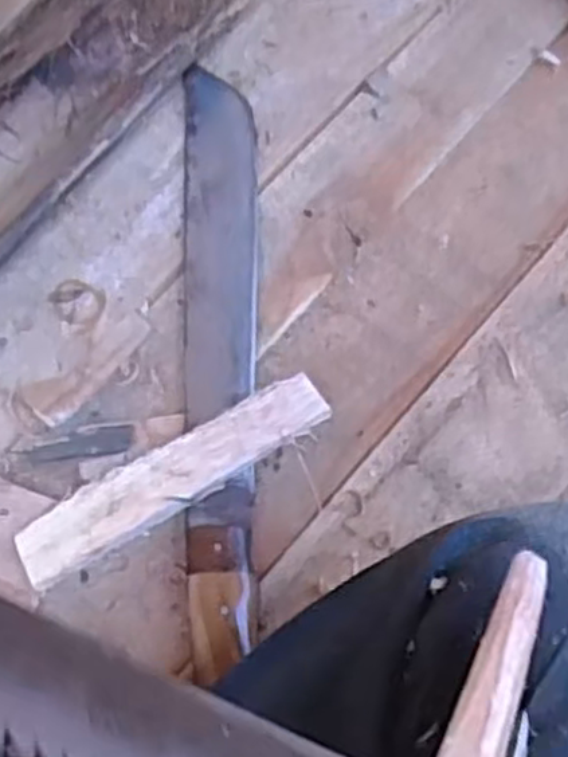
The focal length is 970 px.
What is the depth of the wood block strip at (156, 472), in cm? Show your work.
Opposite edges: (20, 564), (318, 389)
Actual span ~ 18.1 cm
Apparent span = sqrt((318 - 20)**2 + (564 - 389)**2) = 346 px
Distance = focal length * actual span / apparent span = 970 * 18.1 / 346 = 50.7 cm
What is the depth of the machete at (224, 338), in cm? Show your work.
Opposite edges: (220, 77), (220, 677)
Actual span ~ 34.0 cm
Apparent span = 677 - 77 = 600 px
Distance = focal length * actual span / apparent span = 970 * 34.0 / 600 = 55.0 cm
